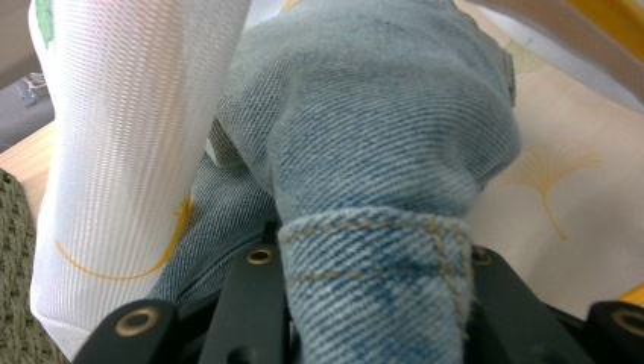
direct distance the surface at (x=403, y=156)–the folded denim hem at (x=380, y=279): 2.3 cm
the surface at (x=271, y=78) → the surface at (x=227, y=172) length: 4.6 cm
the folded denim hem at (x=380, y=279) z-depth: 5.7 cm
measured distance the surface at (x=149, y=194) to the surface at (x=394, y=122): 6.3 cm
the surface at (x=176, y=64) camera range: 6.8 cm
